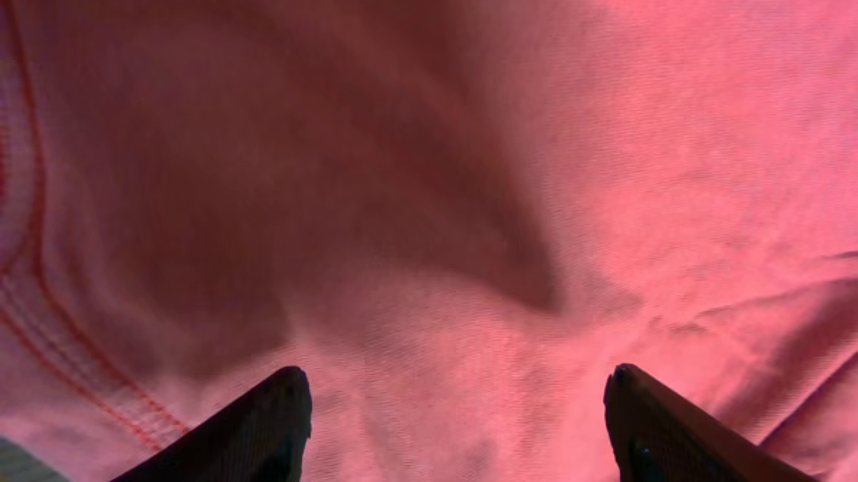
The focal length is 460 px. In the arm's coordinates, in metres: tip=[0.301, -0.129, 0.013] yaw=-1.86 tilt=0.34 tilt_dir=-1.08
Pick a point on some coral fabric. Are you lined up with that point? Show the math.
Coral fabric: at (453, 184)
Going straight down, the gripper lands at: (433, 337)
Offset right in the picture ≈ 0.006 m
Offset up in the picture ≈ 0.039 m
Picture right, in the arm's axes = (cos(yaw), sin(yaw)) = (cos(-1.86), sin(-1.86)) = (-0.285, -0.958)
Picture up, in the arm's axes = (-sin(yaw), cos(yaw)) = (0.958, -0.285)
Move = offset right × picture right + offset up × picture up = 0.006 × (-0.285, -0.958) + 0.039 × (0.958, -0.285) = (0.036, -0.017) m
Target = tip + move = (0.301, -0.129) + (0.036, -0.017) = (0.337, -0.146) m
Distance to move = √(0.036² + (-0.017)²) = 0.040 m
Lined up (within 0.02 m)? 0.040 ≥ 0.02, so no
